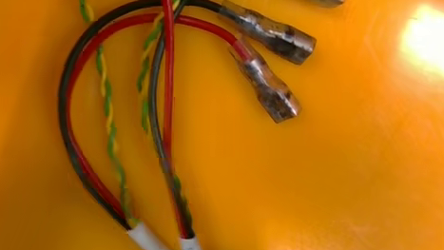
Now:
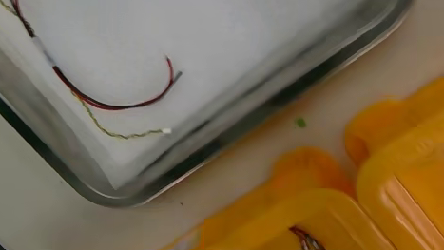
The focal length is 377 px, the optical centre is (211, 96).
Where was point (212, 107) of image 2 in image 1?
out of view
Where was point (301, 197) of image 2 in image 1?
out of view
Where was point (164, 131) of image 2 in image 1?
out of view
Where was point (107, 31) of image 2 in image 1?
out of view
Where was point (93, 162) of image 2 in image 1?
out of view
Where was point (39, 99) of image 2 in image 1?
out of view
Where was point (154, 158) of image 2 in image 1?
out of view
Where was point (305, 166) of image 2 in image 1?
out of view
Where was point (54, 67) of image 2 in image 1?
out of view
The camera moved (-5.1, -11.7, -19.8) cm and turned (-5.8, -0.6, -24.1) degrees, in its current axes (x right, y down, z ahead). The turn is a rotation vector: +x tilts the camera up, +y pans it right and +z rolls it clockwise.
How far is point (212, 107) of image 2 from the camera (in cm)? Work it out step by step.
In image 1: out of view, so can't triangulate
Estimated depth ≈ 25.3 cm
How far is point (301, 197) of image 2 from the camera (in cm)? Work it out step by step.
In image 1: out of view, so can't triangulate
Estimated depth ≈ 20.1 cm
